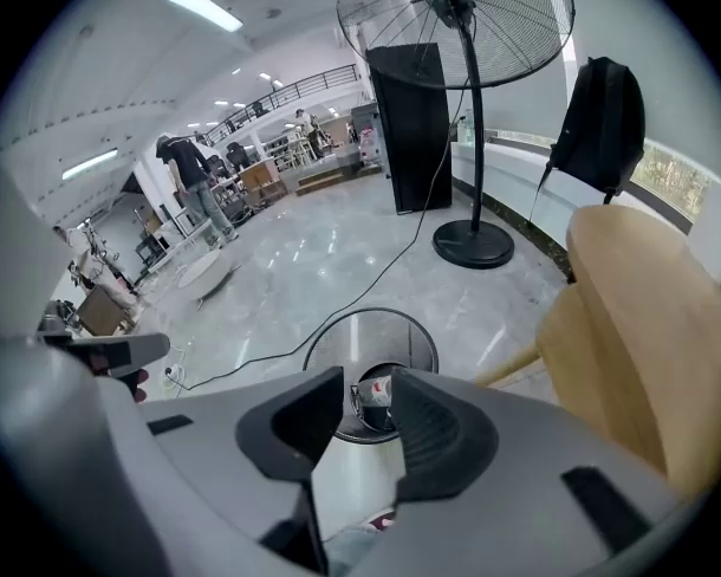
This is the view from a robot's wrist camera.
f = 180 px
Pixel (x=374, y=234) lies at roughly 108.2 centimeters from the camera.
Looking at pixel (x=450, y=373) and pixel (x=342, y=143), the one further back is pixel (x=342, y=143).
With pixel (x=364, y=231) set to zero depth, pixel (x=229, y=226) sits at 77.4 centimeters.
